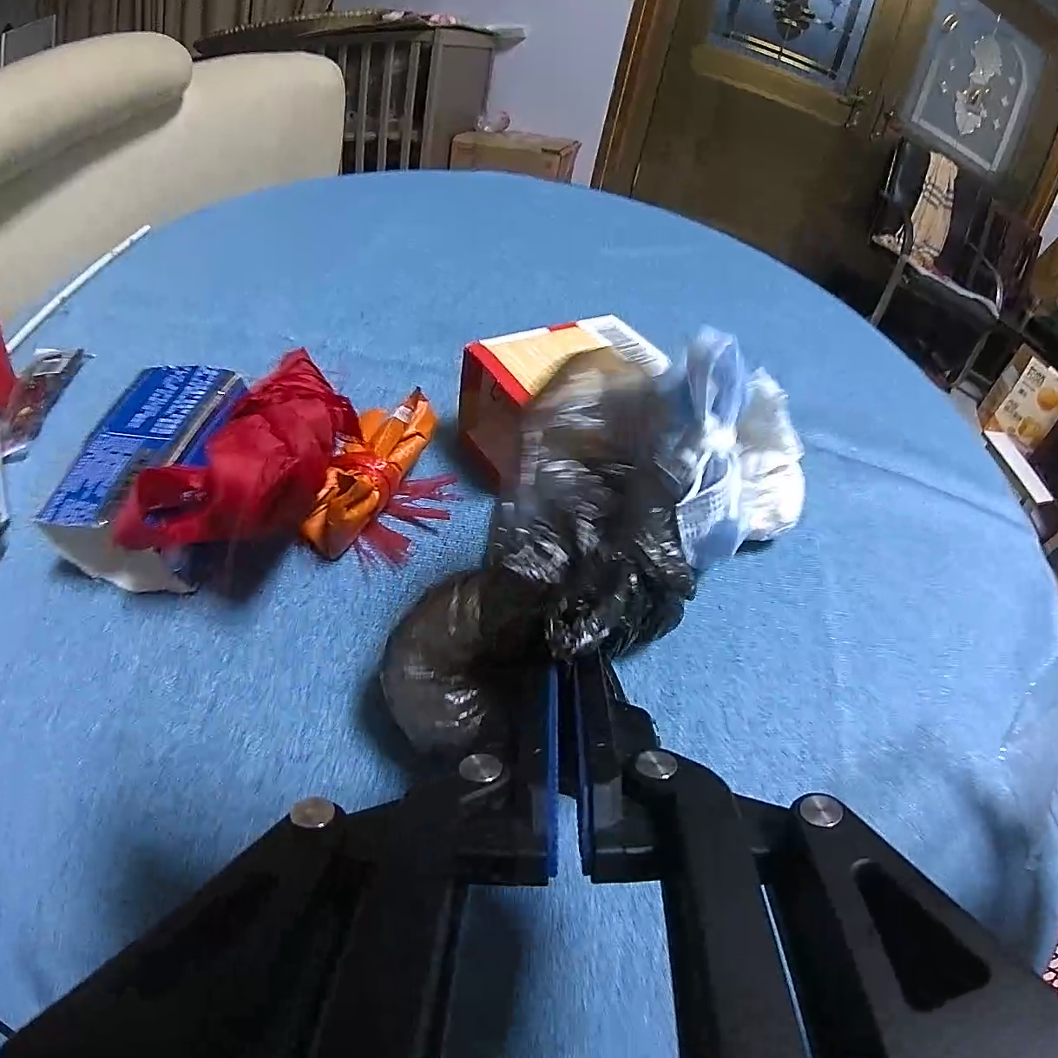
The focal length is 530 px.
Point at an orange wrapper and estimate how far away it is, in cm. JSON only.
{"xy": [364, 483], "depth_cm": 17.7}
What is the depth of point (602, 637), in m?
0.119
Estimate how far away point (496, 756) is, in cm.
7.9
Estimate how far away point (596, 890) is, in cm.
13.0
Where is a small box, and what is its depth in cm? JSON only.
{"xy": [504, 370], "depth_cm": 19.5}
